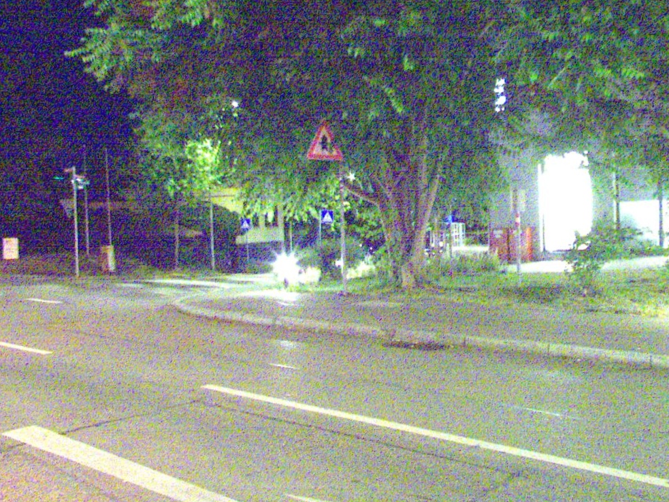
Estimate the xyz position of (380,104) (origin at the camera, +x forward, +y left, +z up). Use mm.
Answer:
(9514, -658, 2011)

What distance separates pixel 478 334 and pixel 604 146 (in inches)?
245

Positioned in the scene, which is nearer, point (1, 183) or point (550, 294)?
point (550, 294)

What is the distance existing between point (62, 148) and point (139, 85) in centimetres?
2321

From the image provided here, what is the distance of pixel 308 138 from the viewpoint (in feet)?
43.6

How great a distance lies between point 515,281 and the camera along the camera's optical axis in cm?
1534

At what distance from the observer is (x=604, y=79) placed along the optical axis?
8201 mm

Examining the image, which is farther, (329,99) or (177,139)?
(177,139)

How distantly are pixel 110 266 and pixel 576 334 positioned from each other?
29.2 meters

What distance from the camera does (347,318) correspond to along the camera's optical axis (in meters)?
10.1

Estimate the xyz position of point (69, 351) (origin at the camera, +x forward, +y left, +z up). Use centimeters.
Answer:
(864, 331, -121)

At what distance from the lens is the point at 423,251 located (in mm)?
12992

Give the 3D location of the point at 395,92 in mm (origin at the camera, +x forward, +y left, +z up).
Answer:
(9214, -836, 2098)

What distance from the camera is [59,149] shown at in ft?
104

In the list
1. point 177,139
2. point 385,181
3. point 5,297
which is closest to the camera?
point 385,181

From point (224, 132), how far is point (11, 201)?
76.2 feet

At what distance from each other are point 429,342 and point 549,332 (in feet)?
4.87

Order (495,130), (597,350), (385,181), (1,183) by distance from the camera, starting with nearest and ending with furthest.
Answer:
(597,350) < (495,130) < (385,181) < (1,183)

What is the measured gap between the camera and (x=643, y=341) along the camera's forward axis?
7.49 meters

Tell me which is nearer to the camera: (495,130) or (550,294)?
(495,130)

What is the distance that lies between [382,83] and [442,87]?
1289 millimetres

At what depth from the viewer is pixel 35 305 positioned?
14.9 meters

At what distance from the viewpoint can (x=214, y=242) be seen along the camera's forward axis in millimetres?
39348
